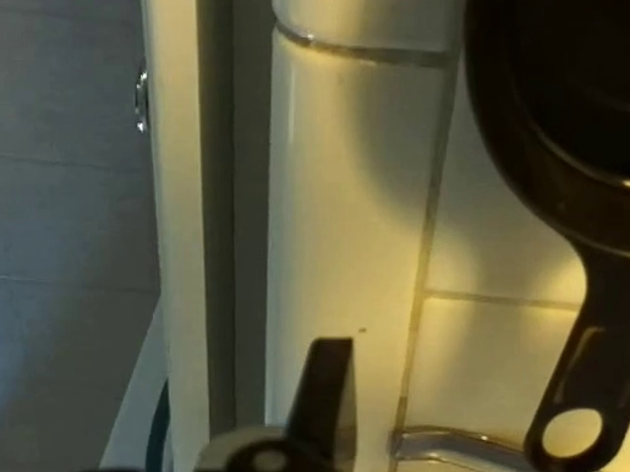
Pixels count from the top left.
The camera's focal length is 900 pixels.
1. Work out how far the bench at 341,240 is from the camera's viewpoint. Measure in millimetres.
Approx. 228 mm
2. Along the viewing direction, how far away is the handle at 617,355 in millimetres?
Approx. 190 mm
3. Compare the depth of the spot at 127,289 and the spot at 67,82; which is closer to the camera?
The spot at 67,82
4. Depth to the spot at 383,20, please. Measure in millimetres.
Approx. 192 mm
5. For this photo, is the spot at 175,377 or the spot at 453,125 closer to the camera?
The spot at 453,125
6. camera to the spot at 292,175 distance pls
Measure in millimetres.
Approx. 220 mm
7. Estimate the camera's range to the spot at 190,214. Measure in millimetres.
Approx. 295 mm
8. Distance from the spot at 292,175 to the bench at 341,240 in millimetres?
Approx. 21 mm
